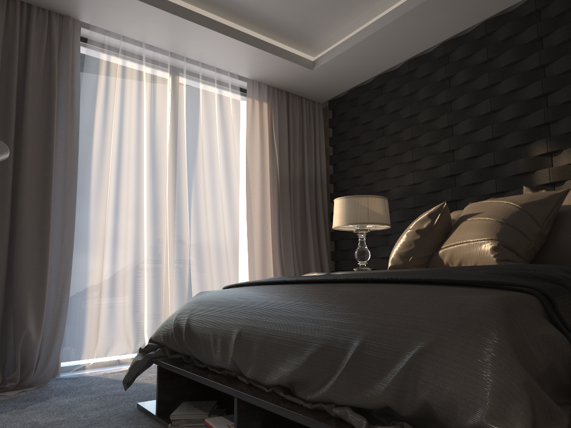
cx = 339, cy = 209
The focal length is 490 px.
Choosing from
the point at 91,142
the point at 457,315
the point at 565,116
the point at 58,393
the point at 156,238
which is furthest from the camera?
the point at 156,238

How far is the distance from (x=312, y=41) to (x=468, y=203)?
197 centimetres

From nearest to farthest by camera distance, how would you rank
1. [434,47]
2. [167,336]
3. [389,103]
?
[167,336] < [434,47] < [389,103]

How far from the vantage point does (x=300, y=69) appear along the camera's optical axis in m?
4.44

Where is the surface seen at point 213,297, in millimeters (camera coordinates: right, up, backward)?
(-550, -384, -2135)

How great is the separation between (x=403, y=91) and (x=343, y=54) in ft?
2.02

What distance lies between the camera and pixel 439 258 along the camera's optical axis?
8.15 ft

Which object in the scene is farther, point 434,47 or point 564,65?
point 434,47

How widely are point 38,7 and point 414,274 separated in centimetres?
337

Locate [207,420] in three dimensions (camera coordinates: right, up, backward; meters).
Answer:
(-0.48, -0.76, -1.77)

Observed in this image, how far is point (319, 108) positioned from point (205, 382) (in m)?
3.93

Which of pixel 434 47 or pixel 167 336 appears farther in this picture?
pixel 434 47

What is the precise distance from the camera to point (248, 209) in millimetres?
4468

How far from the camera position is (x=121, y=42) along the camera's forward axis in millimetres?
3836

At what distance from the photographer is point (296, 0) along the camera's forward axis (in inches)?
144

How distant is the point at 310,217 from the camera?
191 inches

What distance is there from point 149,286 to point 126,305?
9.0 inches

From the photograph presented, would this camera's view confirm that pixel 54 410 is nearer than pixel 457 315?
No

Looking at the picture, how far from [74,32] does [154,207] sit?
1.38 metres

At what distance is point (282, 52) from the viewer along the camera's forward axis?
166 inches

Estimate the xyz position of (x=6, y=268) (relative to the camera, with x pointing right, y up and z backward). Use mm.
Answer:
(-2027, -365, -2990)

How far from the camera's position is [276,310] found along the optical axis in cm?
160

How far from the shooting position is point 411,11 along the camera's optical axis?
352 cm
